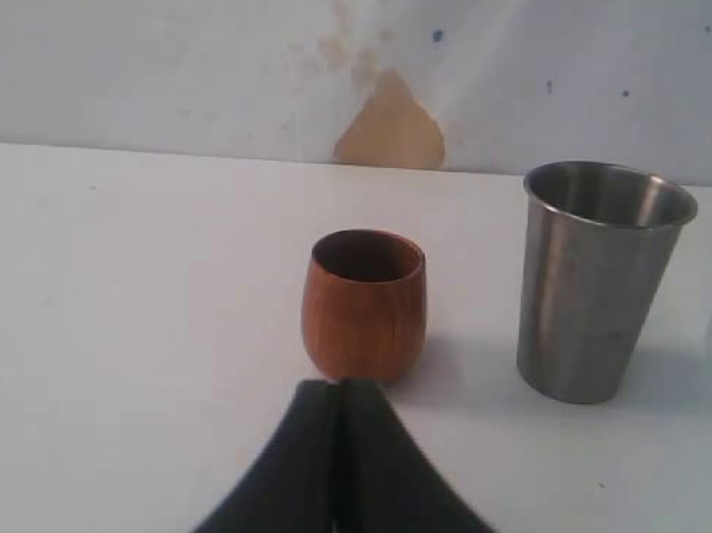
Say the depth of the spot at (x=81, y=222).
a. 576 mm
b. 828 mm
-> a.
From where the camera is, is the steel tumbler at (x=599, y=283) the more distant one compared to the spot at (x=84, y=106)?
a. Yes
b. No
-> b.
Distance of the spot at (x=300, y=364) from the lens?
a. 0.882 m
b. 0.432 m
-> b.
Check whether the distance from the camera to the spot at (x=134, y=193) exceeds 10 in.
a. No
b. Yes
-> b.
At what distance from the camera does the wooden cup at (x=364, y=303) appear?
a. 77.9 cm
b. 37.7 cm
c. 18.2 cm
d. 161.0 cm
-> b.
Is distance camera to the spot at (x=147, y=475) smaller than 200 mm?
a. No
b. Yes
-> a.
